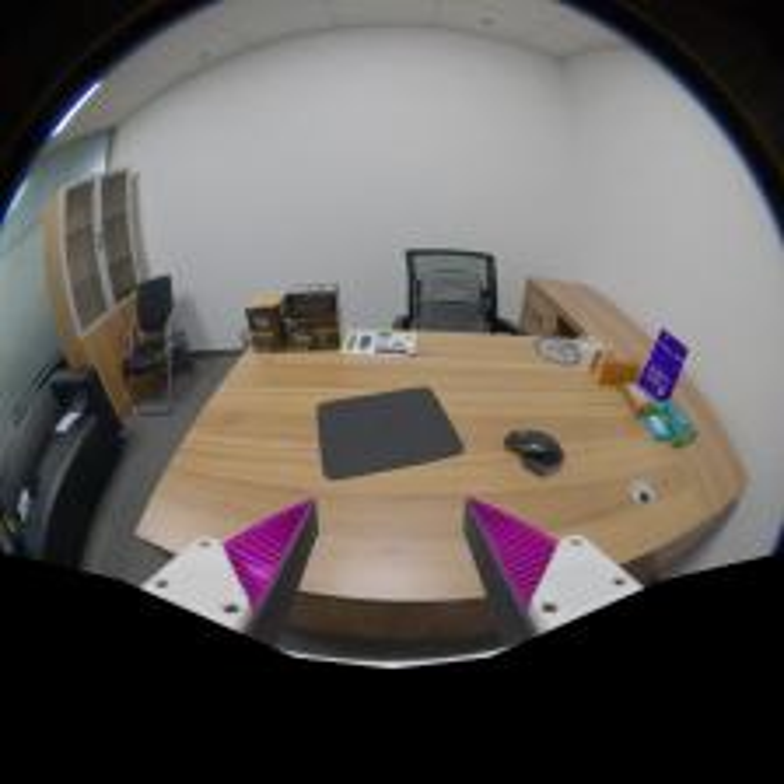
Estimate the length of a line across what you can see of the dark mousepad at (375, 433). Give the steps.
Actual span ≈ 26.0 cm
Opposite edges: (318, 443), (449, 421)
Span in pixels = √((449 − 318)² + (443 − 421)²) = 133 px
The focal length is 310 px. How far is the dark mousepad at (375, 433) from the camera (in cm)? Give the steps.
Depth = focal length × actual span / span in pixels = 310 × 26.0 / 133 = 60.6 cm
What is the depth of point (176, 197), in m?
1.455
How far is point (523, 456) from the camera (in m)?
0.516
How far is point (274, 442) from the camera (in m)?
0.557
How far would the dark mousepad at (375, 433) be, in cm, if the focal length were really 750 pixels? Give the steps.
Depth = focal length × actual span / span in pixels = 750 × 26.0 / 133 = 146.6 cm
